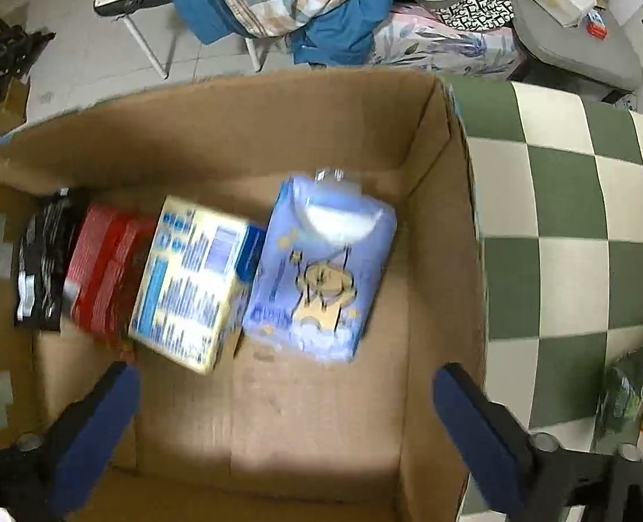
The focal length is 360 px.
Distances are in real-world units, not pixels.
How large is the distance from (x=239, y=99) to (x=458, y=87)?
184 millimetres

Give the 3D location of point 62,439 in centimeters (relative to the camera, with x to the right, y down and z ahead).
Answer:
(-5.7, 4.1, 5.7)

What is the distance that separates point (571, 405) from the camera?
21.9cm

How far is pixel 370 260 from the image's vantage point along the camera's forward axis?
19.7 cm

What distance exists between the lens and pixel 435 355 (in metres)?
0.169

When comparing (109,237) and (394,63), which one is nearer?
(109,237)

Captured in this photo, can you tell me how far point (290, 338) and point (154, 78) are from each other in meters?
1.203

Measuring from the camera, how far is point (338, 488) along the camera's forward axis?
0.214 metres

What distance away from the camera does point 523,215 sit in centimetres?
23.3

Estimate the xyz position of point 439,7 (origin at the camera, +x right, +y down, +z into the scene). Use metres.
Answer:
(0.270, -0.540, 0.595)

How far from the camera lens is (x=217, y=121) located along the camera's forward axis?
6.55 inches

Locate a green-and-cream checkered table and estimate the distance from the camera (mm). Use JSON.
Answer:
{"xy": [572, 195], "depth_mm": 232}

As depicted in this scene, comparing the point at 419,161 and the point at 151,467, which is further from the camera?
the point at 151,467

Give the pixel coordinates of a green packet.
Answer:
(635, 386)

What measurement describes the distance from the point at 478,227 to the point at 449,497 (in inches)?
4.40

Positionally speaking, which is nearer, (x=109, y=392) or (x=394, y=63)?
(x=109, y=392)

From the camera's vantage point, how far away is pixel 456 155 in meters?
0.133

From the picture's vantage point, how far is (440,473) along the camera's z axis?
0.137m

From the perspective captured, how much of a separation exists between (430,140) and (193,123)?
0.119 metres
